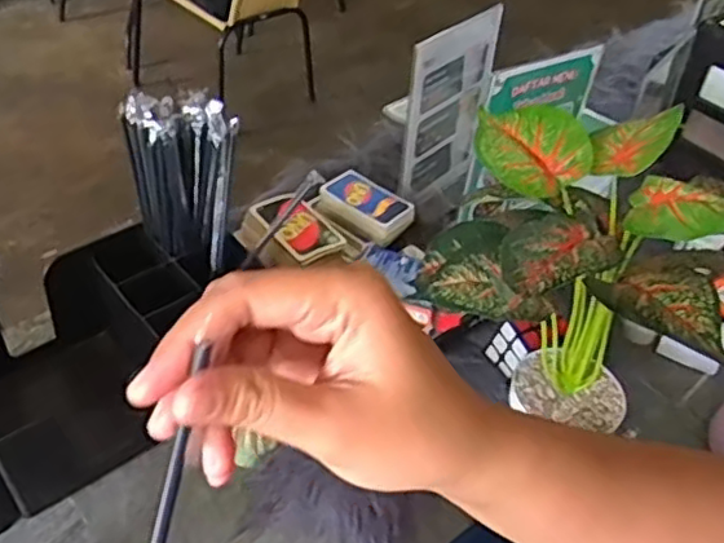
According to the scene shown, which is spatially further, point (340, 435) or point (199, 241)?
point (199, 241)

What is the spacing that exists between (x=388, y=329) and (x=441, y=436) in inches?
1.54

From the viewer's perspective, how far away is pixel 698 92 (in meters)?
0.858

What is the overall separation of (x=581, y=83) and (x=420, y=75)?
17.1cm

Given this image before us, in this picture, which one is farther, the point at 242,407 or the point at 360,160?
the point at 360,160

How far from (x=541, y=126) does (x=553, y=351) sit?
18.0cm

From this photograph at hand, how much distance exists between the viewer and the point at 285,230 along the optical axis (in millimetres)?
706

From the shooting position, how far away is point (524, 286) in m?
0.468

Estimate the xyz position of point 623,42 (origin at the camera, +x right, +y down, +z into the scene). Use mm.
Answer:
(443, -388, 1260)

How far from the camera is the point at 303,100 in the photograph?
2772 millimetres

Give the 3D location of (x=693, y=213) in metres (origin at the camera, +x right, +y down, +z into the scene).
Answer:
(0.195, -0.034, 0.447)

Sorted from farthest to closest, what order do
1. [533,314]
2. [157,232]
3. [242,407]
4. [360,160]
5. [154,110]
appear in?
[360,160]
[157,232]
[154,110]
[533,314]
[242,407]

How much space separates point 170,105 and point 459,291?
0.263 metres

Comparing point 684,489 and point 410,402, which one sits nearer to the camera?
point 410,402

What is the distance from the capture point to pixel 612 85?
1113mm

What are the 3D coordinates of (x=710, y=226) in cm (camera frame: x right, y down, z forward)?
(20.1, -2.6, 43.9)

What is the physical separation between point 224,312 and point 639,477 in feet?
0.613

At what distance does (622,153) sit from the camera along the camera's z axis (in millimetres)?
523

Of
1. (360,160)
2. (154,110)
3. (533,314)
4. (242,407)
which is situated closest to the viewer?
(242,407)

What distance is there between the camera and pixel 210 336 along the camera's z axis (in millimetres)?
232

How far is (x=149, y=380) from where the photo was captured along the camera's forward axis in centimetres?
23.0

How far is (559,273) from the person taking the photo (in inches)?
18.07

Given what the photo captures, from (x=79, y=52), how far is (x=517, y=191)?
8.057 feet
